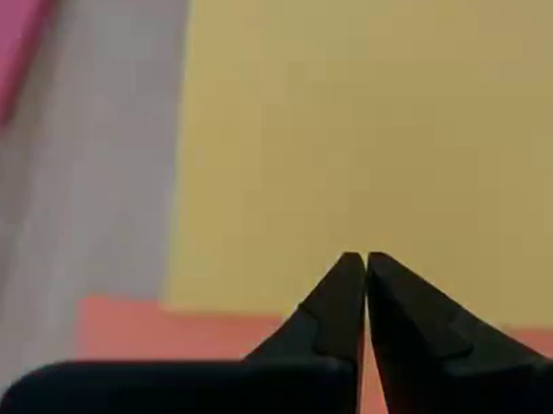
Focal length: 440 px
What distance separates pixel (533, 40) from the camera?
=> 165 millimetres
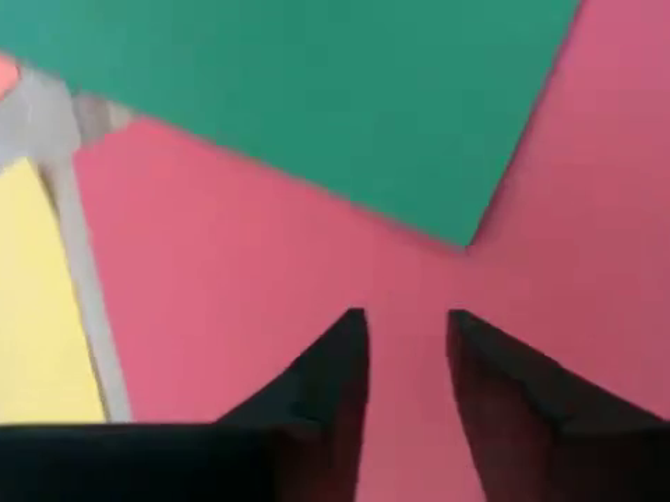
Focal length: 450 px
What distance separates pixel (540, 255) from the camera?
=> 119 millimetres
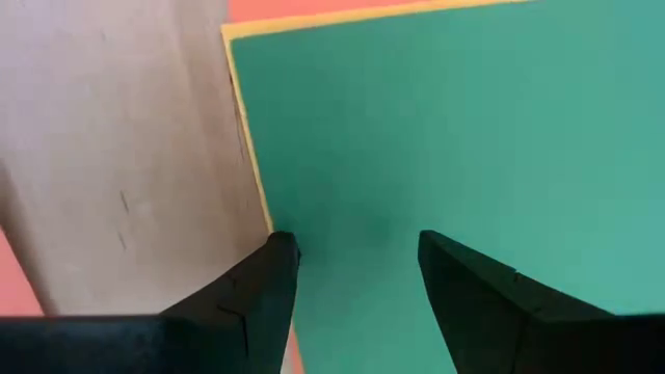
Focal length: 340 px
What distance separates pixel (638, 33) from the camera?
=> 129 millimetres
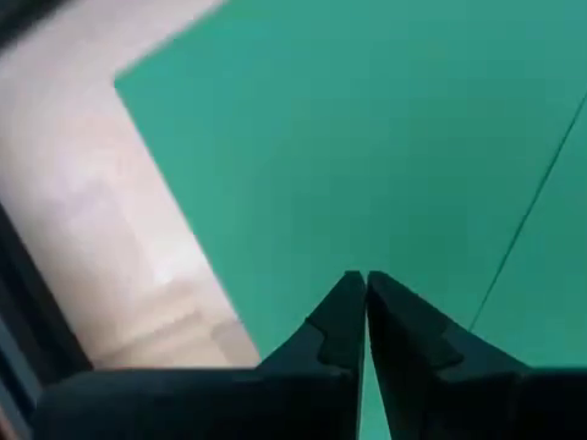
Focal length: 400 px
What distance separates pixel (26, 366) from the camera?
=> 141 millimetres
